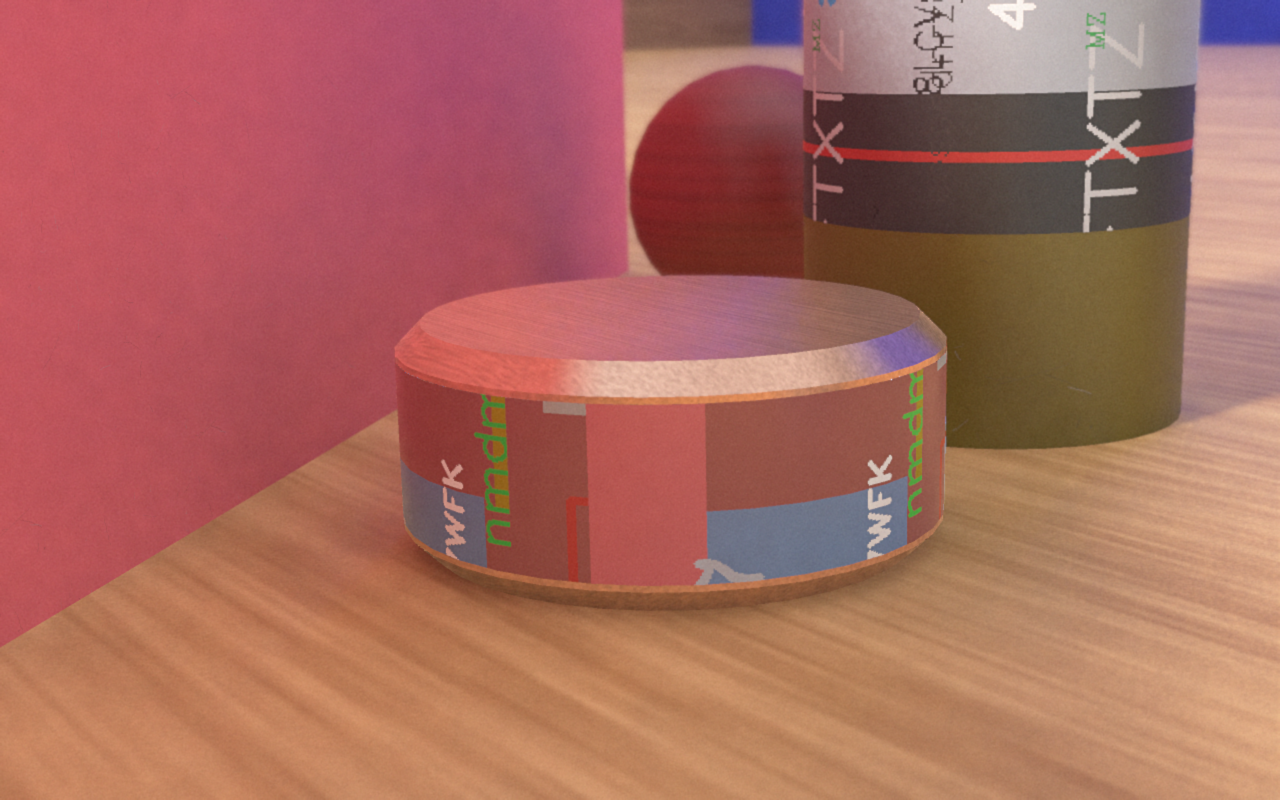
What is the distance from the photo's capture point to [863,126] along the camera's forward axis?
12.45 inches

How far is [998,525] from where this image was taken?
0.270 meters

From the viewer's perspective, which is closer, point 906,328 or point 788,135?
point 906,328

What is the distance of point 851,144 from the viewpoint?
0.319m

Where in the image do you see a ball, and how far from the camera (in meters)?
(724,177), 0.425 meters

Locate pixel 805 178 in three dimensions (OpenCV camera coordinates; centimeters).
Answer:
(3.3, -4.4, 34.0)

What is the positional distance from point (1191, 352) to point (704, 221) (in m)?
0.122

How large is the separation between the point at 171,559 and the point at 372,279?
98 mm

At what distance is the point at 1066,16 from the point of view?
299mm

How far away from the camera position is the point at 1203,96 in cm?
151.2

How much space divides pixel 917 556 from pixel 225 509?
4.57 inches

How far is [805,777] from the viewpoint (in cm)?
18.2

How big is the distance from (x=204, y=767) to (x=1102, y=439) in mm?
190

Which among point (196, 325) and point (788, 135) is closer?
point (196, 325)

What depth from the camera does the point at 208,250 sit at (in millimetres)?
279

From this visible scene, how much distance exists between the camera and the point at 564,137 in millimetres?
476

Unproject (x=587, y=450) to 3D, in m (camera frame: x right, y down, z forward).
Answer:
(-0.007, 0.007, 0.227)

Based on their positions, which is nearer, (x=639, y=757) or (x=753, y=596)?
(x=639, y=757)
